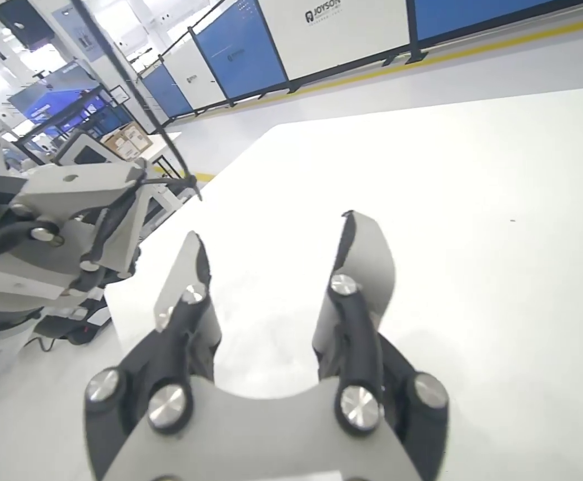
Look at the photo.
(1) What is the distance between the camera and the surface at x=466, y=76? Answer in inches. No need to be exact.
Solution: It's roughly 63 in from the lens.
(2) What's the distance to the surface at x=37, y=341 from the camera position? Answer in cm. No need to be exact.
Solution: 174 cm or so.
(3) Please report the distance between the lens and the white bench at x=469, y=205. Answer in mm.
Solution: Close to 275 mm.
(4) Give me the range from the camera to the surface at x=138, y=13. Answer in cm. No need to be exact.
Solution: 374 cm from the camera.
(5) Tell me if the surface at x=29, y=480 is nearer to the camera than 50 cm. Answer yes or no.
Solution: no
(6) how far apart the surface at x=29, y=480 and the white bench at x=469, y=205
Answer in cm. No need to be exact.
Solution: It comes to 200 cm.
